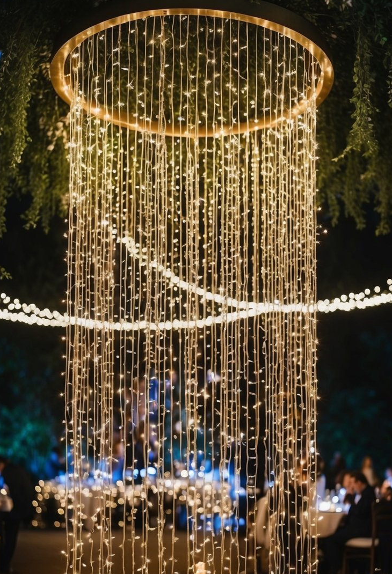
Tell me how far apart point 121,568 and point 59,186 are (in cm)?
397

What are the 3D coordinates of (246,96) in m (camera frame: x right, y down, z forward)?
(0.41, -1.54, 6.46)

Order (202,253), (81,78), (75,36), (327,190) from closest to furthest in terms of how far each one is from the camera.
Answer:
(75,36), (81,78), (327,190), (202,253)

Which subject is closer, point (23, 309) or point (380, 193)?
point (380, 193)

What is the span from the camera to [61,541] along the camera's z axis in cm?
1099

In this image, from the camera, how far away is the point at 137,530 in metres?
12.2

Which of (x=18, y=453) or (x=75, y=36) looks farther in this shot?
(x=18, y=453)

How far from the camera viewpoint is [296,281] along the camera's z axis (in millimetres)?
5473

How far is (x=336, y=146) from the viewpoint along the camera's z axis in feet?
24.2

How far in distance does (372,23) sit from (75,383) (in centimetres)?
307

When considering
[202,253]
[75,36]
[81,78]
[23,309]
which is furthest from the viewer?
[23,309]

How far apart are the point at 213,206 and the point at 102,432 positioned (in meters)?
1.78

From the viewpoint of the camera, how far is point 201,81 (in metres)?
6.52

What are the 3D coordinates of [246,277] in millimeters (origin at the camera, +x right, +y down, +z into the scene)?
(354, -70, 5643)

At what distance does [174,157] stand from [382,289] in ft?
20.5

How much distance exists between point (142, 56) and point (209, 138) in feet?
5.48

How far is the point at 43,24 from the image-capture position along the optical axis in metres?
5.62

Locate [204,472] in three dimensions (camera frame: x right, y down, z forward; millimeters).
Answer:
(52, 1156, 4987)

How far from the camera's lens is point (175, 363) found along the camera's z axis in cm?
1199

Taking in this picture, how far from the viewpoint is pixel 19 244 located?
13.0 metres

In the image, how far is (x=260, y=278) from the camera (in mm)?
12021

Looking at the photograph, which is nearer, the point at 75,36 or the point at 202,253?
the point at 75,36

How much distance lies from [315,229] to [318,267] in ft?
24.1
